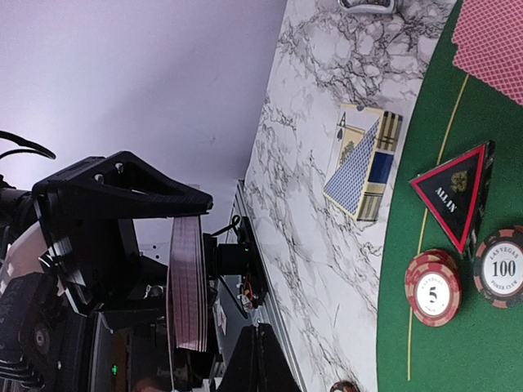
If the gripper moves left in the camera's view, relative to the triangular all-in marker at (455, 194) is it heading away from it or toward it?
Away from it
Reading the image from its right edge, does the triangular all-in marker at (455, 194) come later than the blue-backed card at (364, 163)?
No
